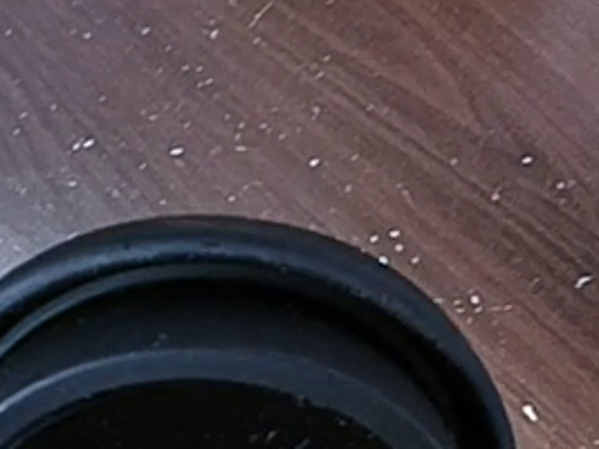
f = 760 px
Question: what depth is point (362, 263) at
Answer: about 94 mm

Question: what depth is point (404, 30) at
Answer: about 397 mm

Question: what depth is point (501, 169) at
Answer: about 378 mm

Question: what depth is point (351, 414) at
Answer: about 81 mm

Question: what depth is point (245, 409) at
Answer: about 82 mm

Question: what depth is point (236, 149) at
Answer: about 393 mm

